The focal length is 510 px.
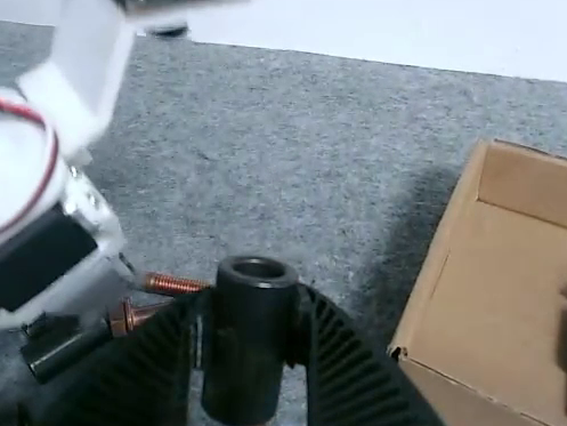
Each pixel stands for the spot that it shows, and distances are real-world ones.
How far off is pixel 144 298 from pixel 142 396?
0.165 meters

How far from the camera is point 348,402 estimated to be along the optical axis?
9.2 centimetres

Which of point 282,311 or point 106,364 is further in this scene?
point 282,311

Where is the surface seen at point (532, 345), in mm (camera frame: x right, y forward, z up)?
(113, 237, -60)

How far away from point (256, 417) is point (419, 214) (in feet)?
0.657

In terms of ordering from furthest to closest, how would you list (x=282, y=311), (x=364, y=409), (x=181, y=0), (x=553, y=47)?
(x=553, y=47), (x=181, y=0), (x=282, y=311), (x=364, y=409)

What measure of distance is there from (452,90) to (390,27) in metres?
0.074

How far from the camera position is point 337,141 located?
1.163 ft

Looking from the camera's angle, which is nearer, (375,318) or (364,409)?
(364,409)

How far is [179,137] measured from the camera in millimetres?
351

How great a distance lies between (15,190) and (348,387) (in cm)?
10.7

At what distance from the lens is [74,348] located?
0.210m

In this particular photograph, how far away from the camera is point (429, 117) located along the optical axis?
382 mm

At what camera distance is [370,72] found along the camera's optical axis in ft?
1.412

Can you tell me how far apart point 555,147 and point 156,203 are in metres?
0.271

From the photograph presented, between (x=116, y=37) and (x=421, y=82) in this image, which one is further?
(x=421, y=82)

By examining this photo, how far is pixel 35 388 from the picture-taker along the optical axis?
212 mm

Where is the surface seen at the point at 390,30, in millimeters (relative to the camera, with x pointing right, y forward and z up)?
(90, 430, 153)

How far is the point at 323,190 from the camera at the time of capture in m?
0.315

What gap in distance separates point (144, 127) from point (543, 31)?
1.050ft

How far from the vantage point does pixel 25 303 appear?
0.160 meters

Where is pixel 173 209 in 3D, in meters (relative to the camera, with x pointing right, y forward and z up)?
(-0.063, 0.297, 0.002)

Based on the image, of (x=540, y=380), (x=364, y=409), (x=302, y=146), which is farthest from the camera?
(x=302, y=146)
